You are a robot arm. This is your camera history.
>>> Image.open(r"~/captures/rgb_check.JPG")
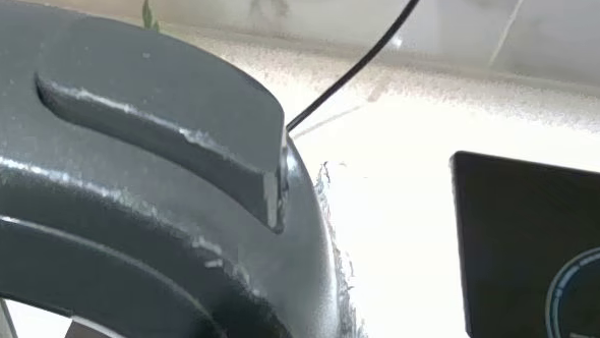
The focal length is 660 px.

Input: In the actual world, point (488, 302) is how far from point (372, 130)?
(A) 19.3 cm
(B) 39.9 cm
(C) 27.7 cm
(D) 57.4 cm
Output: (A)
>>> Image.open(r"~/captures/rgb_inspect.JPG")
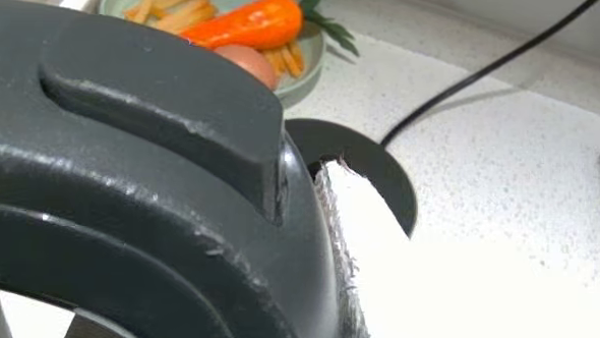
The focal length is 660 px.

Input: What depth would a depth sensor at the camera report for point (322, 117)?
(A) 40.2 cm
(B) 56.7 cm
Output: (B)
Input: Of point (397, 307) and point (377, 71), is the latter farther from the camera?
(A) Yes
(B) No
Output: (A)
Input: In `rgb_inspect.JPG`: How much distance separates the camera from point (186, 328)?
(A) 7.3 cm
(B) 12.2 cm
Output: (A)
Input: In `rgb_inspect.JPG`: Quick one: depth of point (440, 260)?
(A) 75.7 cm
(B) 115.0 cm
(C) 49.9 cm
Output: (C)
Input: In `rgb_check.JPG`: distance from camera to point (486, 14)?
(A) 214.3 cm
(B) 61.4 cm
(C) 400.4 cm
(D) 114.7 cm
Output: (B)
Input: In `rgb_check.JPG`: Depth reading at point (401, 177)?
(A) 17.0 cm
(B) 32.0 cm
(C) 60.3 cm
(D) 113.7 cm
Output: (C)
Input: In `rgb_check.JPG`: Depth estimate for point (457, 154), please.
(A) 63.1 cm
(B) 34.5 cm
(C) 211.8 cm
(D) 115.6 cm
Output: (A)
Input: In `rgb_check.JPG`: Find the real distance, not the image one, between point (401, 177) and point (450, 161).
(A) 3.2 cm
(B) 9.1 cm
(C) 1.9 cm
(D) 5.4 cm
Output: (D)
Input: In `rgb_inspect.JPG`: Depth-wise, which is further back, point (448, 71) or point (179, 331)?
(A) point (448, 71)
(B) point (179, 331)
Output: (A)
